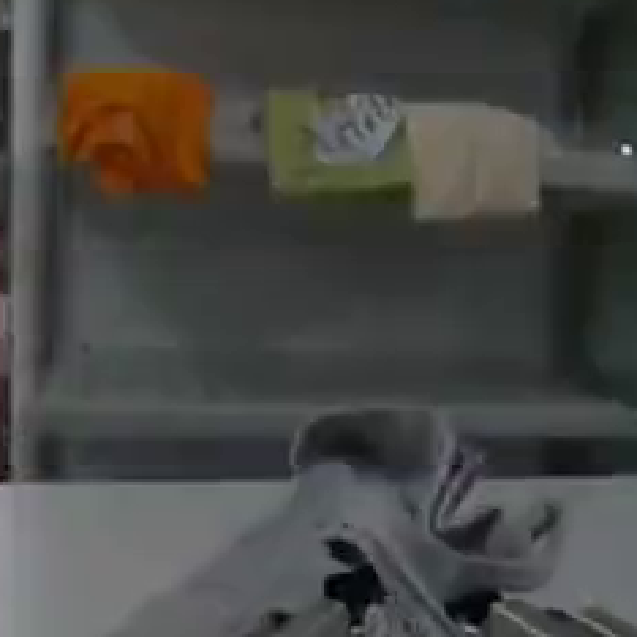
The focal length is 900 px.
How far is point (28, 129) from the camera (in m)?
1.057
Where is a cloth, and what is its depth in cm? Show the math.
Position in the image: (137, 115)
Endpoints: (61, 133), (208, 133)
Apparent size = 208 − 61 = 147 px
Real size ≈ 17.8 cm
Distance = focal length × real size / apparent size = 900 × 17.8 / 147 = 109.0 cm
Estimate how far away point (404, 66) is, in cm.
156.3
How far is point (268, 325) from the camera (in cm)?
156.5
